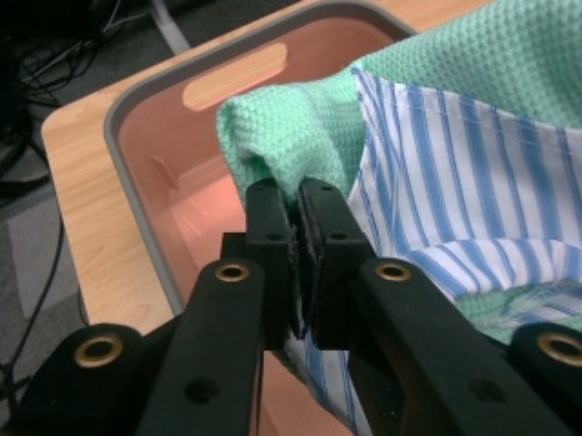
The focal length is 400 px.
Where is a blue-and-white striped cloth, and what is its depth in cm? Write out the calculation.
Position in the image: (499, 197)
Opposite edges: (473, 294), (517, 117)
Size in pixels = sqrt((517 - 473)^2 + (294 - 117)^2) = 182 px
Actual size ≈ 5.2 cm
Distance from the camera = focal length * actual size / size in pixels = 400 * 5.2 / 182 = 11.4 cm
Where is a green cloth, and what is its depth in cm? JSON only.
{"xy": [528, 55], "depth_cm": 10.4}
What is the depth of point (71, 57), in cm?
165.6
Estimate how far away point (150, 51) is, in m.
1.601
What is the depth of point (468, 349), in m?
0.051
